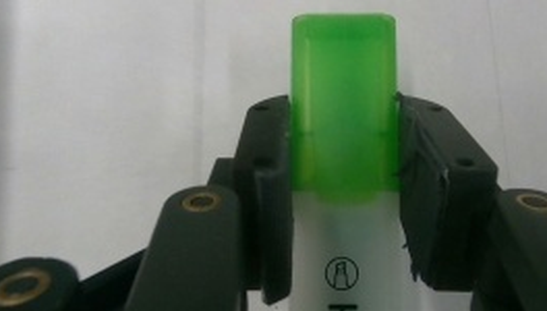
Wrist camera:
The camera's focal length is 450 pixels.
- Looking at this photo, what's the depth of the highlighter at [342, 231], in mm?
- Roughly 87 millimeters from the viewpoint.
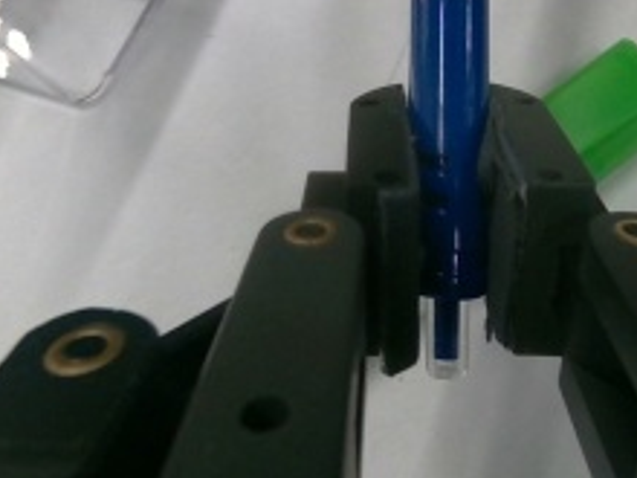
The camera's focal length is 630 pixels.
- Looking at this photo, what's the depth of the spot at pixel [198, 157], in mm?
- Roughly 181 millimeters from the viewpoint.
